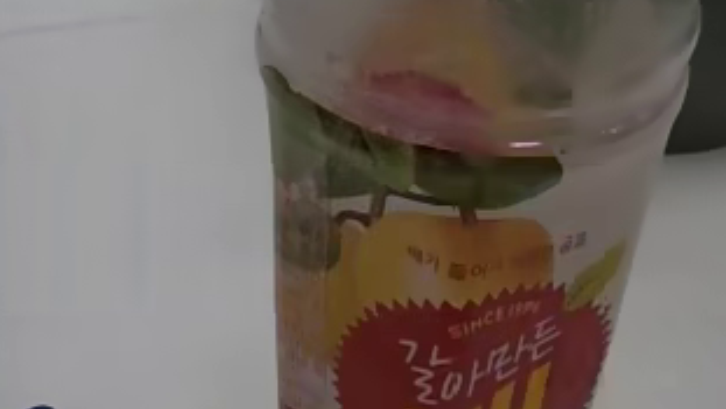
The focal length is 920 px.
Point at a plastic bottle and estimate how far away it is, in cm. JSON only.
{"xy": [475, 52], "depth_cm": 11.8}
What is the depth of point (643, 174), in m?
0.142
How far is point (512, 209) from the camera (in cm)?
12.9
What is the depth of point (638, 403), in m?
0.269
